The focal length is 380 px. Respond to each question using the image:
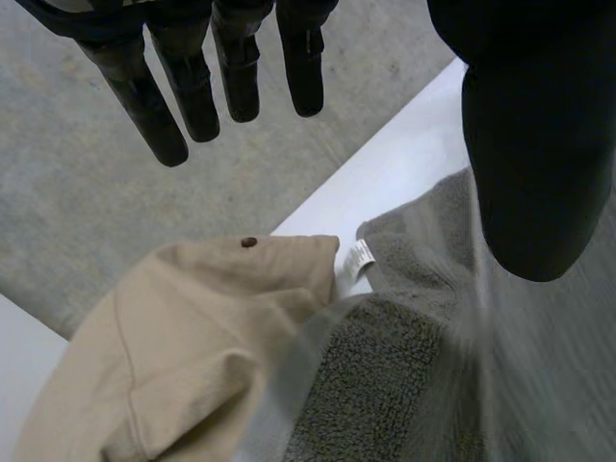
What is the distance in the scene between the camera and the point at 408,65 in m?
0.763

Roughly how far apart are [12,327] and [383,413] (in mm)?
610

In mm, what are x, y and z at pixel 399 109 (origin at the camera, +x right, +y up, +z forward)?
(187, 257, 774)

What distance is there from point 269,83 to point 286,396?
0.606 m

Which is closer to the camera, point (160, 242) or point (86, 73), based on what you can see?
point (86, 73)

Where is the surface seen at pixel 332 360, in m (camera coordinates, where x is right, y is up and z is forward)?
(0.011, -0.061, 0.182)

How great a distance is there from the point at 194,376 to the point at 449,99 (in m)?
0.631

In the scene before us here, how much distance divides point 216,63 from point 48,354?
0.530 meters

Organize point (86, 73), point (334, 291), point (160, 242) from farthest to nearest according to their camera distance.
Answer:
point (160, 242) > point (86, 73) > point (334, 291)

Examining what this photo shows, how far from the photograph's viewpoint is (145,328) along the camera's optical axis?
25.1 cm

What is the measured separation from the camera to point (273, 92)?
673mm

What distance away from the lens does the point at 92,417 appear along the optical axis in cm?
21.5

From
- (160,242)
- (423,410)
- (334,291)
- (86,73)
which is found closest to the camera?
(423,410)

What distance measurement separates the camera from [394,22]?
0.734m

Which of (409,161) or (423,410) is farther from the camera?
(409,161)

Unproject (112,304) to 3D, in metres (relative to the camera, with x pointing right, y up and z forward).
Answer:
(-0.150, -0.054, 0.287)

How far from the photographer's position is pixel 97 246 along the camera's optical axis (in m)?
0.613

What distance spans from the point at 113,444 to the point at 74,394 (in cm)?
6.9

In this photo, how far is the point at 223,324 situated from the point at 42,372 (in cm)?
48.8

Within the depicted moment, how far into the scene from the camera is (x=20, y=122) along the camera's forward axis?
54.2cm

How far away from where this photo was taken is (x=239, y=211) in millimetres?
692

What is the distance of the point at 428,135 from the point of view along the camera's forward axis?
1.948 feet

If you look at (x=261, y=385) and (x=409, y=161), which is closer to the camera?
(x=261, y=385)
